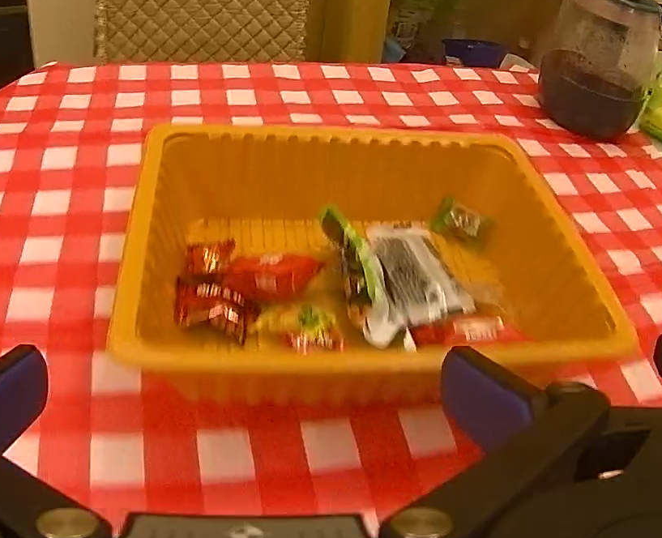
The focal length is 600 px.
> Which is closer to the camera if you compare the small green sweet near (463, 223) and the point at (237, 2)?
The small green sweet near (463, 223)
> Is the point at (7, 170) farther from the camera than the point at (399, 420), or is it the other way around?
The point at (7, 170)
> Determine the distance from the point at (7, 170) to the small green sweet near (463, 223). In millimetres, please.
~365 millimetres
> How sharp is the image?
The image is somewhat soft and blurry, so the fine print on the wrappers is hard to read.
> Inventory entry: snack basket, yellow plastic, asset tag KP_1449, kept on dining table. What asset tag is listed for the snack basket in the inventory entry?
The asset tag listed for the snack basket is KP_1449.
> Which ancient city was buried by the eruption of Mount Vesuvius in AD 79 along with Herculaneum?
Pompeii
> distance from camera to the point at (352, 175) (millimetres)?
~434 millimetres
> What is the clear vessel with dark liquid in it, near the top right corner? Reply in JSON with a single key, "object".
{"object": "glass jug or pot"}
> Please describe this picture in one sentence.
A yellow-orange plastic basket holding a few wrapped sweets and snack packets sits on a red and white checked tablecloth, with parts of a gripper visible along the bottom edge.
